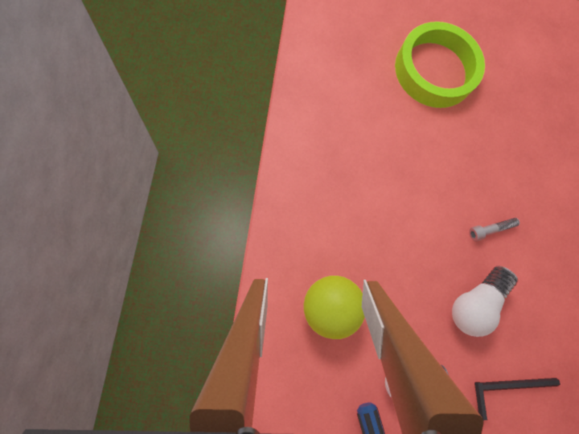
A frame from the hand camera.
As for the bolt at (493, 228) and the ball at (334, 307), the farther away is the bolt.
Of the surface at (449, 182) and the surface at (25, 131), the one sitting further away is the surface at (25, 131).
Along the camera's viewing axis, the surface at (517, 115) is 0.482 metres out.
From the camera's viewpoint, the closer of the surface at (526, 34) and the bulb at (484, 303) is the bulb at (484, 303).
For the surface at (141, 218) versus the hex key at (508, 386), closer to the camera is the hex key at (508, 386).
